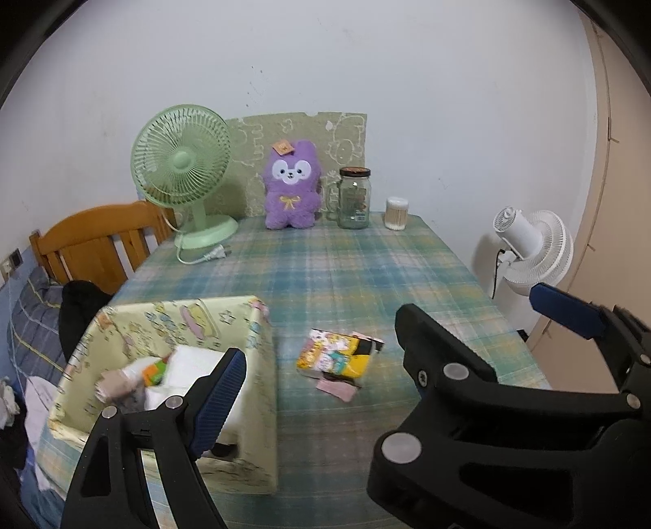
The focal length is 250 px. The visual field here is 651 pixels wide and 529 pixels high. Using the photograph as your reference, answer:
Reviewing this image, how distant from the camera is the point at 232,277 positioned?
422mm

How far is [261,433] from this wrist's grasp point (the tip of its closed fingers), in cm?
7.3

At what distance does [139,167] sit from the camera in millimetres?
342

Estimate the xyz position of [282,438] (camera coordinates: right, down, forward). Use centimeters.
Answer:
(-4.3, 14.6, 20.2)

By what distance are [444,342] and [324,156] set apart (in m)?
0.627

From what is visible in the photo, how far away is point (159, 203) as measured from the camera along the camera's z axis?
41.0 cm

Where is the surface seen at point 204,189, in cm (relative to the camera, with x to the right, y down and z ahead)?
(-25.4, -19.5, 44.4)

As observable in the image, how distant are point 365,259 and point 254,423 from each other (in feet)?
1.254

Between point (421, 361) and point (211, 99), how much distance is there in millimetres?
712

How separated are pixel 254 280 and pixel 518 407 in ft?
1.346

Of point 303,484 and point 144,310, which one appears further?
point 144,310

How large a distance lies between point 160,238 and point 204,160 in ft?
1.205

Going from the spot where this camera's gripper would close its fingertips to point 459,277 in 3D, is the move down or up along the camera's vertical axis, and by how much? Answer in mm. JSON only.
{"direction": "up", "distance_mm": 47}

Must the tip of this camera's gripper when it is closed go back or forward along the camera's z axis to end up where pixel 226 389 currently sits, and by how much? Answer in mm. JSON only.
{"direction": "back", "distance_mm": 42}

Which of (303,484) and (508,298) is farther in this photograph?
(508,298)

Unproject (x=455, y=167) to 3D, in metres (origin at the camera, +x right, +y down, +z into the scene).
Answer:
(0.373, -0.345, 0.613)

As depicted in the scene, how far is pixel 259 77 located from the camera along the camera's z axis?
1.458 feet

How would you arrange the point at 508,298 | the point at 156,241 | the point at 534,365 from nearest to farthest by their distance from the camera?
the point at 534,365 < the point at 156,241 < the point at 508,298

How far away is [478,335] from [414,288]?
0.434ft

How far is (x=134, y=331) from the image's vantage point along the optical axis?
0.212m

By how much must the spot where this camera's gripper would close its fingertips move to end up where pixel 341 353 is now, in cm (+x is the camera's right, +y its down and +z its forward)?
(1.3, 3.5, 11.8)

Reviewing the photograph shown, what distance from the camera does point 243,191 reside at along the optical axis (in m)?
0.623

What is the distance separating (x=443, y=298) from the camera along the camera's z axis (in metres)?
0.372

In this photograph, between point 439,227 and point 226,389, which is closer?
point 226,389

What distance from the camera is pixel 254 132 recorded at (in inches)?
21.08

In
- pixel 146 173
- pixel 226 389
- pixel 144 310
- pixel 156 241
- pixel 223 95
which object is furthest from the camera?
pixel 156 241

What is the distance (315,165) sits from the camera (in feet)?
1.811
